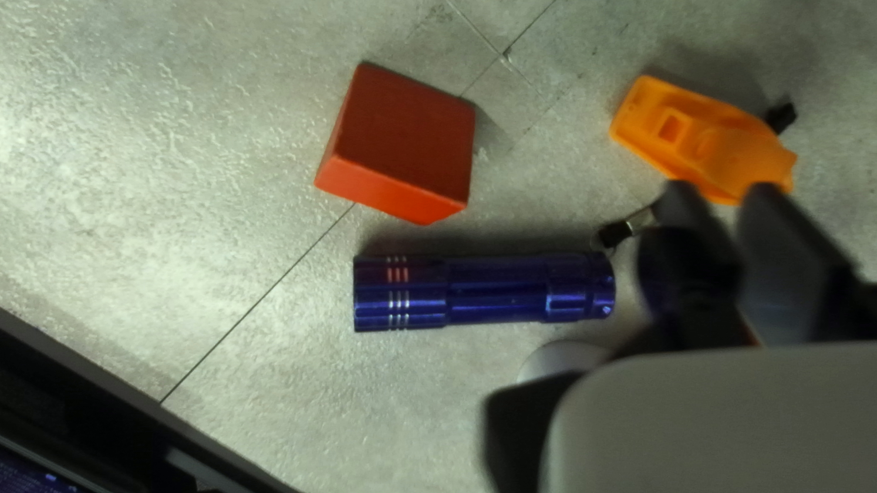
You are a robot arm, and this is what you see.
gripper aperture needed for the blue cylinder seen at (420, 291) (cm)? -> 2.1 cm
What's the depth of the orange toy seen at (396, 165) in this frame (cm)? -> 17.1 cm
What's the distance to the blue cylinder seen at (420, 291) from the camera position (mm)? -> 198 mm
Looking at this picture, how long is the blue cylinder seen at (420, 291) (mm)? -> 85 mm
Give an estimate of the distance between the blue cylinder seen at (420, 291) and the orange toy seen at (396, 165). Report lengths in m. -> 0.046 m
